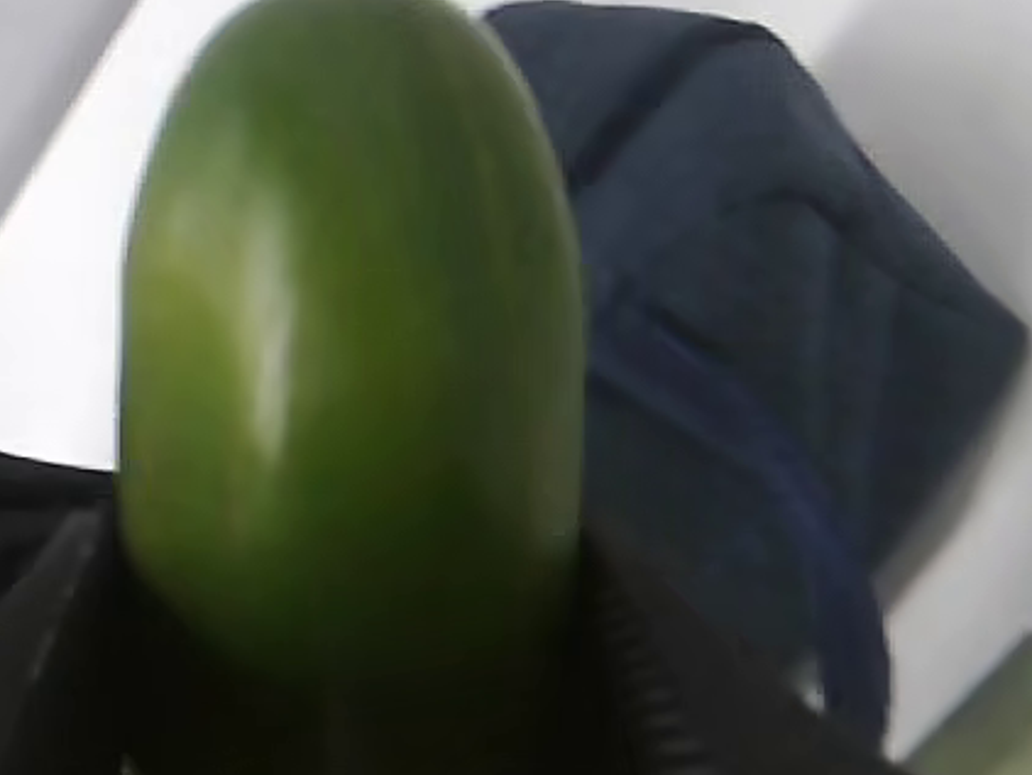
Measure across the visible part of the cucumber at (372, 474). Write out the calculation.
Physical size ≈ 3.7 cm
Endpoints: (121, 474), (578, 474)
Size in the image = 578 - 121 = 457 px
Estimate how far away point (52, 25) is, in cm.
68.3
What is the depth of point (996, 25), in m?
0.399
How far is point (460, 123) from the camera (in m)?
0.087
